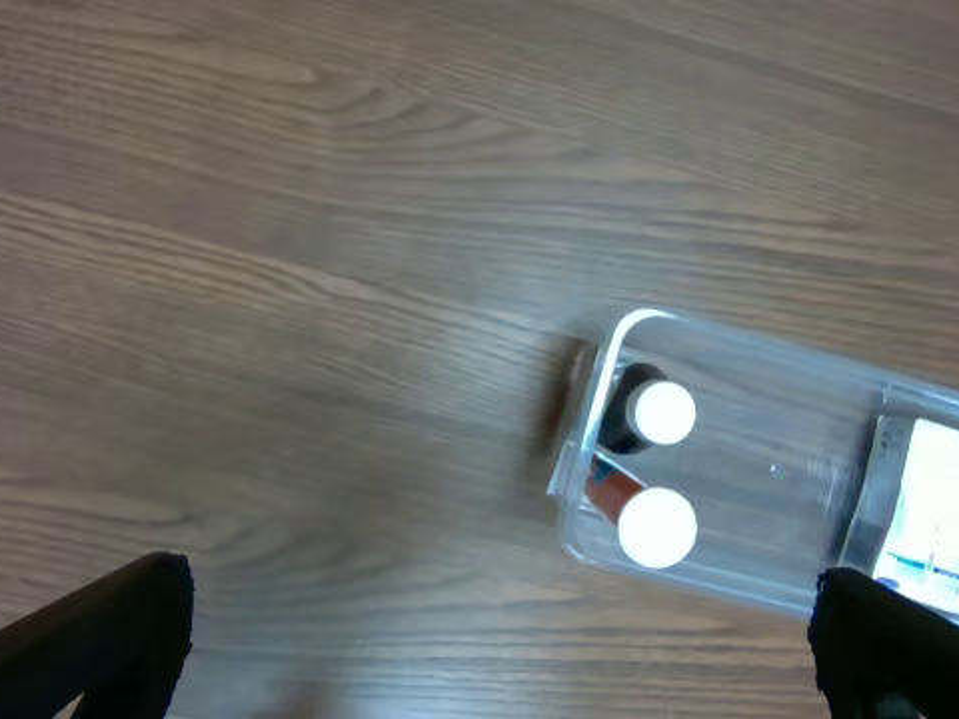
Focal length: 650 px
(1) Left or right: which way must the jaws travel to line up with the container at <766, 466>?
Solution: Right
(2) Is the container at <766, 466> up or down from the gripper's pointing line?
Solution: Down
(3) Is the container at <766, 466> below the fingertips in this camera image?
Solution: No
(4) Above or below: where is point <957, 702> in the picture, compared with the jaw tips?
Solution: Below
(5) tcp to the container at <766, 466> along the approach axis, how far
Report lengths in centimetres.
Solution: Around 28.8 cm
